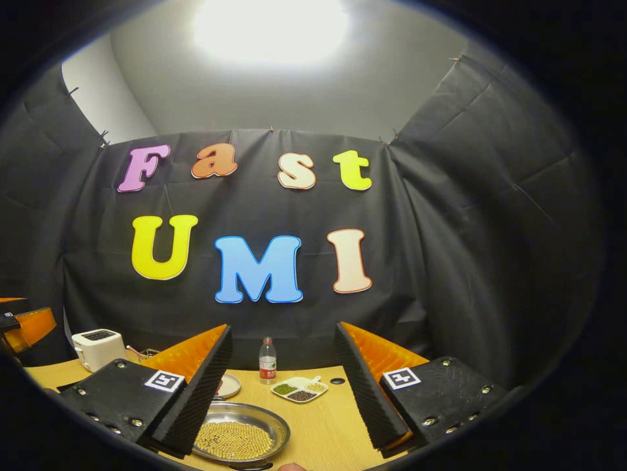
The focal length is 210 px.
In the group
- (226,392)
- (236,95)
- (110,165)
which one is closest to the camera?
(226,392)

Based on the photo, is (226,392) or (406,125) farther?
(406,125)

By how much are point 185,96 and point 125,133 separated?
800 millimetres

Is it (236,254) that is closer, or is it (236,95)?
(236,254)

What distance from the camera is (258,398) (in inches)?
18.10

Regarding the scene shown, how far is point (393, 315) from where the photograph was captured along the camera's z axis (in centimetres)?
78.6

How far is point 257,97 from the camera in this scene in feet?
5.50

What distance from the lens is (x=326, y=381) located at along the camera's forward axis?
0.58m

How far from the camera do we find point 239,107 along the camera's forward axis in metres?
1.79

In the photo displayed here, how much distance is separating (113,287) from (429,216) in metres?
1.43

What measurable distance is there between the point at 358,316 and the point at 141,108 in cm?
297.8

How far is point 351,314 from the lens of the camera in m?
0.78

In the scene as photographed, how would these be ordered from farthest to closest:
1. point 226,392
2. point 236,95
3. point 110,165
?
point 236,95, point 110,165, point 226,392

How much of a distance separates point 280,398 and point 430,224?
903mm

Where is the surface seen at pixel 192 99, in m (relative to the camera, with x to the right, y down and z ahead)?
(-1.210, -1.707, 1.528)

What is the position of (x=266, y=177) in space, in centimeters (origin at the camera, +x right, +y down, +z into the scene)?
(-20.8, -30.0, 90.2)

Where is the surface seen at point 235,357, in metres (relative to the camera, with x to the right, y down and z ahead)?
(-0.297, 0.570, 0.679)

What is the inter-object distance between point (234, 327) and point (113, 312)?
23.87 inches

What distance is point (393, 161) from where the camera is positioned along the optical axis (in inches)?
39.88

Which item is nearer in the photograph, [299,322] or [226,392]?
[226,392]

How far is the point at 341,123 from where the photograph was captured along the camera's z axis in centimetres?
207.4

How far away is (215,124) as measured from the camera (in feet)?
6.53

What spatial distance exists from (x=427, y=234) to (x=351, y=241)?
1.085 feet
